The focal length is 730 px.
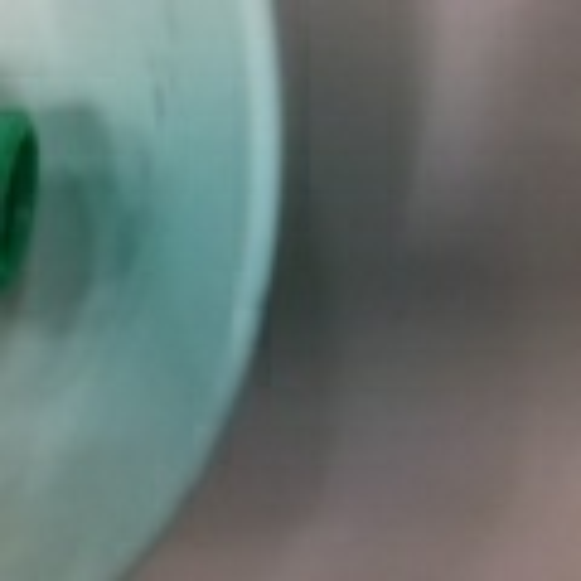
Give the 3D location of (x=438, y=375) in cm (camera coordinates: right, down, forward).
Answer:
(2.0, 1.0, 11.8)

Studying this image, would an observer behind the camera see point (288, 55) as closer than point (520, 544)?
Yes

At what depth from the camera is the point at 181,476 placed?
68mm

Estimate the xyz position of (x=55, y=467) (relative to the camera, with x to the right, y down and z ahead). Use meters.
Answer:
(-0.032, 0.019, 0.091)

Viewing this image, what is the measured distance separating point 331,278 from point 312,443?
0.097 ft

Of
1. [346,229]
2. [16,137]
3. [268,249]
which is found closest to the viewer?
[268,249]

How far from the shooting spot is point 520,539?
0.433ft

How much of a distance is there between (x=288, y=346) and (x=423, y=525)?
0.139 ft

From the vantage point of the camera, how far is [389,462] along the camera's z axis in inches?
4.92

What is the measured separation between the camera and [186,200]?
0.268 ft

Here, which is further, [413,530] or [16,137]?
[413,530]

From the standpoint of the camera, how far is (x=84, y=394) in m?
0.095

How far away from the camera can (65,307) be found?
10.4cm

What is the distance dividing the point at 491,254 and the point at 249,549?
0.221 feet

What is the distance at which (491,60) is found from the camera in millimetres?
101

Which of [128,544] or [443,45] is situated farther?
[443,45]

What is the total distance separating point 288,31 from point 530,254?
0.156 ft

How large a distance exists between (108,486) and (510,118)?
0.072 metres

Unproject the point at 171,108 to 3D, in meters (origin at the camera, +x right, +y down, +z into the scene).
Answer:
(-0.017, -0.024, 0.086)

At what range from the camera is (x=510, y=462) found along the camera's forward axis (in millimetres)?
125

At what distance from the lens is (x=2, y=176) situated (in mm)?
82

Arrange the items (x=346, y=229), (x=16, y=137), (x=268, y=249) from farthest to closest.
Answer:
1. (x=346, y=229)
2. (x=16, y=137)
3. (x=268, y=249)
